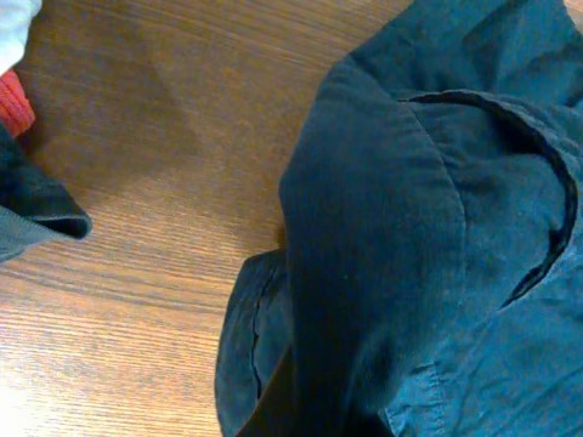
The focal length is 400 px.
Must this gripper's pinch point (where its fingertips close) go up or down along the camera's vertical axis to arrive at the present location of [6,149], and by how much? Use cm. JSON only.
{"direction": "up", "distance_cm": 6.4}

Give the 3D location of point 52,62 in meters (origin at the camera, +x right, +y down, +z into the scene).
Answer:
(-0.135, -0.089, 0.232)

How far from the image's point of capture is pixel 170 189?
24.1 cm

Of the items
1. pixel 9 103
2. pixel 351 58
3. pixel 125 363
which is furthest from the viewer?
pixel 351 58

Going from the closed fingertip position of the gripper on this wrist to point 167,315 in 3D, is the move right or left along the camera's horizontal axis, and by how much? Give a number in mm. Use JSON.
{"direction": "left", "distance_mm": 79}

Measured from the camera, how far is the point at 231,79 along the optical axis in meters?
0.247

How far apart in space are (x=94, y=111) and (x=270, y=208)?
116mm

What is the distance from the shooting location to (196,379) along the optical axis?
0.241 m

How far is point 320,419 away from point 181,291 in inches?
7.57

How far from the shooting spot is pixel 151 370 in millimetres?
237

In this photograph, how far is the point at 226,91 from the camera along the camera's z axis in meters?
0.247

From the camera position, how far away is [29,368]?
0.227 metres

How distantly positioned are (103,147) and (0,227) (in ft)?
0.296

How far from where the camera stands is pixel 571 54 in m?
0.280

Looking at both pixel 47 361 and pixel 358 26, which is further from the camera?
pixel 358 26

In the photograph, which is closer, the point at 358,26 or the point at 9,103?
the point at 9,103

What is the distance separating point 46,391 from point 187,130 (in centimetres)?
16.8

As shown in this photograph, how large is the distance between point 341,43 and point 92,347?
0.242 m

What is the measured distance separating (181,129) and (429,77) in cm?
16.9

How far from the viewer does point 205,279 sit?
0.797 feet

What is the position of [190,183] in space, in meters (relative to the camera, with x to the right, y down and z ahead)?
(-0.060, -0.021, 0.242)

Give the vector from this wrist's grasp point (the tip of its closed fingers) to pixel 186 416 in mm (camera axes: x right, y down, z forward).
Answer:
(-69, 85, 145)

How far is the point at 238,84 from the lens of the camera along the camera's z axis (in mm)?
248

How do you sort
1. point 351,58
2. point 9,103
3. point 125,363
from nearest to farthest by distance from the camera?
point 9,103 < point 125,363 < point 351,58

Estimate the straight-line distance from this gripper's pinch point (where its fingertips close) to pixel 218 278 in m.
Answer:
0.157

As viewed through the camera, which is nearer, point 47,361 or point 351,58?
point 47,361

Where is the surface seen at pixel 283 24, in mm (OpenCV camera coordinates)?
(-5, -124, 253)
